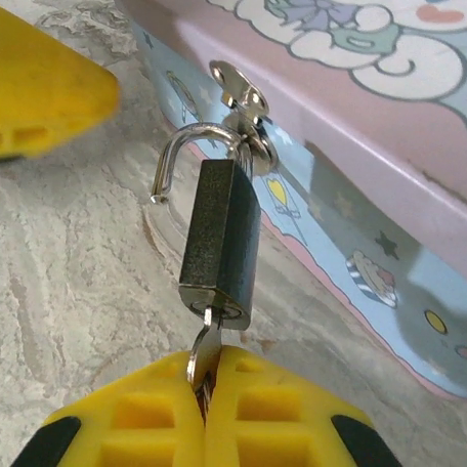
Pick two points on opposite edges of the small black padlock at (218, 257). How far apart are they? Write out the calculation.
Actual size ≈ 3.2 cm
Edges: (213, 311), (229, 159)
Apparent size = √((229 - 213)² + (311 - 159)²) = 153 px
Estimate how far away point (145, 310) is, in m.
0.14
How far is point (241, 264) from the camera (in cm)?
8.1
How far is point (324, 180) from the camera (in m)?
0.09
